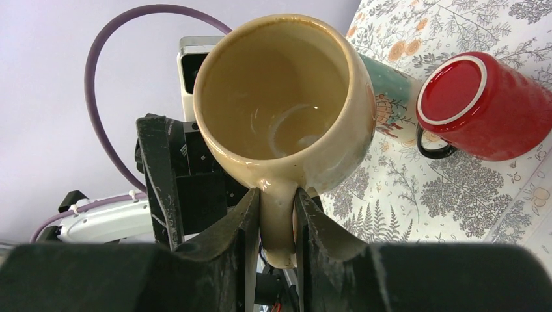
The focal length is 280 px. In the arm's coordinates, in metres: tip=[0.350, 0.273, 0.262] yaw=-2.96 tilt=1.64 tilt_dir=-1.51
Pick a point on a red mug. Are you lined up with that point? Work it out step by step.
Red mug: pixel (482, 110)
Where the gripper would land if it went straight down: (543, 287)
Offset right in the image ≈ 0.070 m, ignoring height (the point only appears left of the landing spot because of the viewpoint)
Offset up in the image ≈ 0.104 m
Image right, in the arm's axes = (cos(yaw), sin(yaw)) = (cos(-2.96), sin(-2.96)) = (-0.984, -0.181)
Image up, in the arm's axes = (-sin(yaw), cos(yaw)) = (0.181, -0.984)
Move = offset right × image right + offset up × image up = 0.070 × (-0.984, -0.181) + 0.104 × (0.181, -0.984) = (-0.050, -0.115) m
Target = tip + move = (0.350, 0.273) + (-0.050, -0.115) = (0.300, 0.158) m
Distance to move = √((-0.050)² + (-0.115)²) = 0.125 m
Lined up (within 0.02 m)? 0.125 ≥ 0.02, so no
